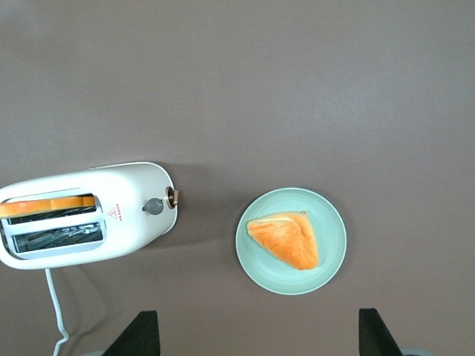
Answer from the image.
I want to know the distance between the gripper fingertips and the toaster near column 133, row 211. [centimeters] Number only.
37.2

